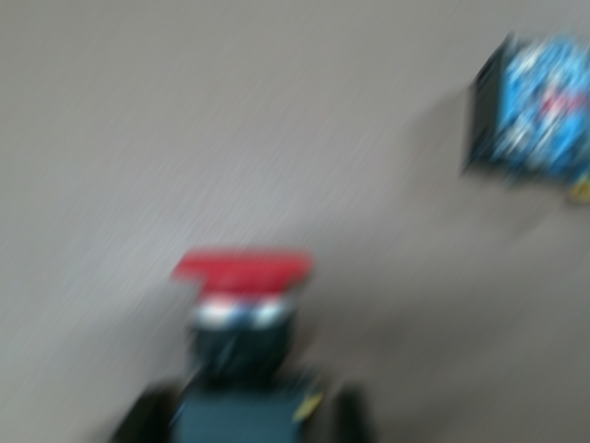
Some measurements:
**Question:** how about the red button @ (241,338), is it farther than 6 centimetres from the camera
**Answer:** yes

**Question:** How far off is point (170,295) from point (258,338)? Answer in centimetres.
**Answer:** 4.1 centimetres

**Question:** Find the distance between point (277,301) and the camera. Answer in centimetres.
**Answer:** 14.1 centimetres

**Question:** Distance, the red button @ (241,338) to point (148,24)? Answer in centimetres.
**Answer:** 11.5 centimetres

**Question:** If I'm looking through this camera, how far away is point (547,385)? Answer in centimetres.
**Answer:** 16.2 centimetres

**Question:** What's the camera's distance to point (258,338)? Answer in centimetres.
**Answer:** 13.7 centimetres

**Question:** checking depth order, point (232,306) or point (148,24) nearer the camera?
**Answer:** point (232,306)

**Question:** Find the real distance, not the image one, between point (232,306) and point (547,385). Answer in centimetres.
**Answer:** 10.8 centimetres

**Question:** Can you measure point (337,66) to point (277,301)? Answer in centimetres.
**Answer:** 8.6 centimetres

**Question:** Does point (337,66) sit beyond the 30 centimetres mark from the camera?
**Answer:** no

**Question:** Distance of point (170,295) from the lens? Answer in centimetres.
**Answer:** 16.2 centimetres

